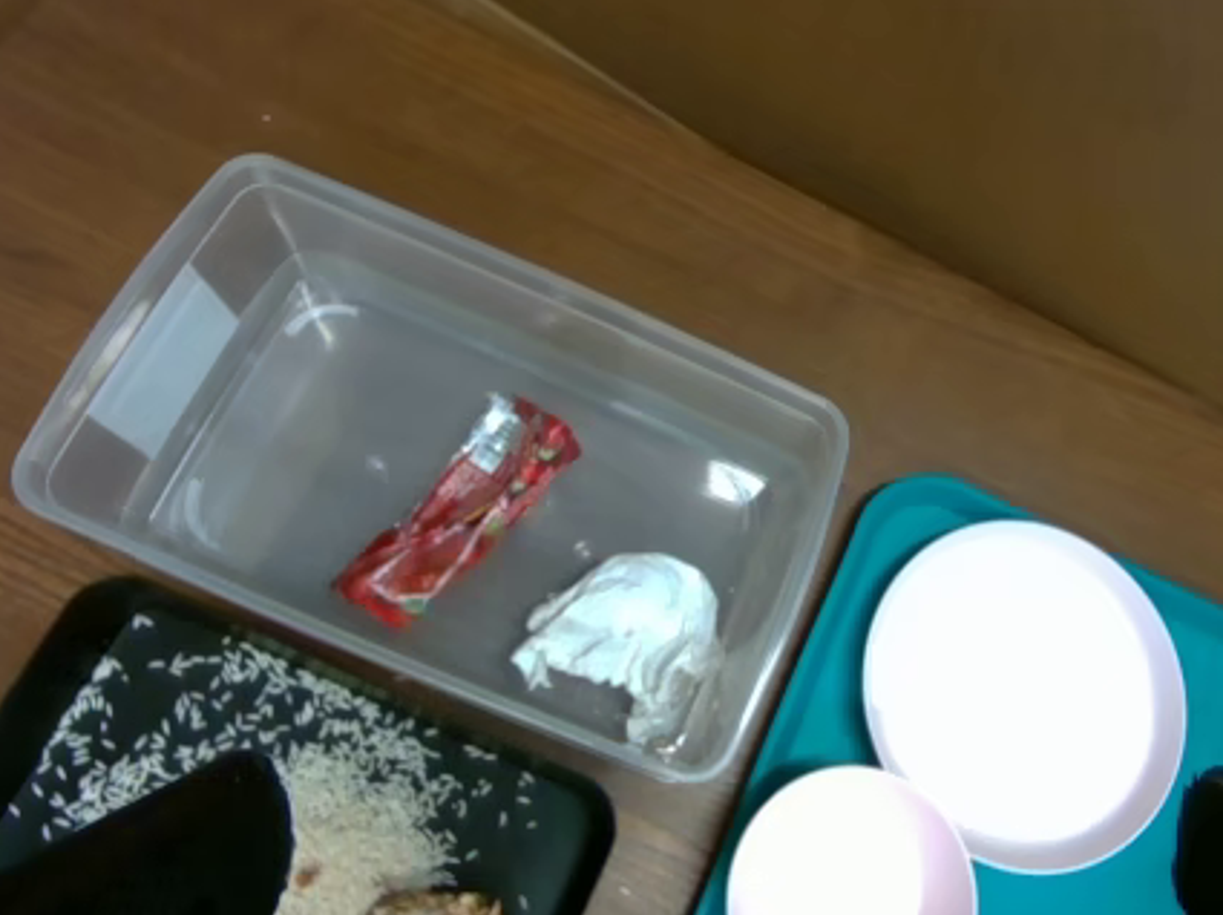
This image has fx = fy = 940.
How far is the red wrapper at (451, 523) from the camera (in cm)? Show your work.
Physical size ≈ 13.0 cm
Edge pixels: (374, 614), (545, 413)
Size in pixels = √((545 − 374)² + (614 − 413)²) = 264 px
Distance = focal length × physical size / size in pixels = 940 × 13.0 / 264 = 46.3 cm
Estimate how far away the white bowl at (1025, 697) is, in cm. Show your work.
Physical size ≈ 18.9 cm
Edge pixels: (904, 568), (1152, 817)
Size in pixels = √((1152 − 904)² + (817 − 568)²) = 351 px
Distance = focal length × physical size / size in pixels = 940 × 18.9 / 351 = 50.6 cm
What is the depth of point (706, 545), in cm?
51.6
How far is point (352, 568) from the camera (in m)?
0.453
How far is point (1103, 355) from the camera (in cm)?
60.5
